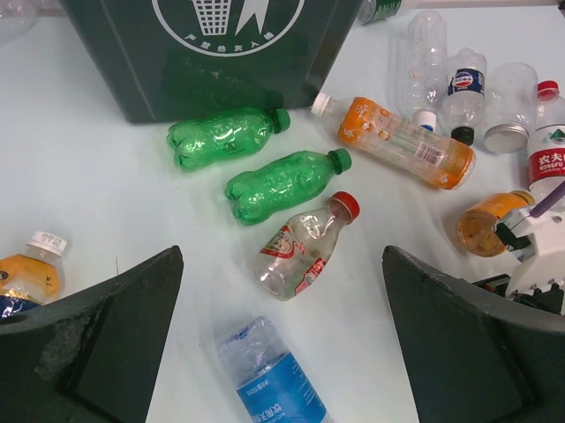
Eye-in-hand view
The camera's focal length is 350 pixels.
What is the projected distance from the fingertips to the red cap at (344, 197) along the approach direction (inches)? 7.8in
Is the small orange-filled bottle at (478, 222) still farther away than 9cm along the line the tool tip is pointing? yes
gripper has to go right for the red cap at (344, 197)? yes
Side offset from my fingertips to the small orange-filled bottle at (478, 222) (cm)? 23.6cm right
